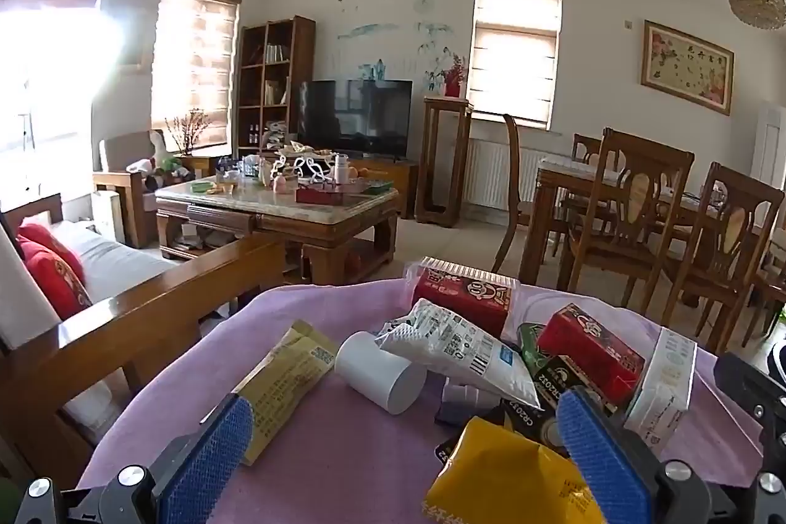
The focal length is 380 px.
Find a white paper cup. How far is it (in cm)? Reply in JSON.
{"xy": [380, 380], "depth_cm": 22.6}
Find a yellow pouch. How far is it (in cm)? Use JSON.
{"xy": [507, 500], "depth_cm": 16.1}
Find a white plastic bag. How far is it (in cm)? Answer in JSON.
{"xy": [463, 352], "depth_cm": 21.8}
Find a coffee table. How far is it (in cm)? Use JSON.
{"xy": [278, 210], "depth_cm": 170.4}
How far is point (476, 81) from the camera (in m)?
3.14
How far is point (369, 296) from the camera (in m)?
0.40
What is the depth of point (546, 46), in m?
2.78
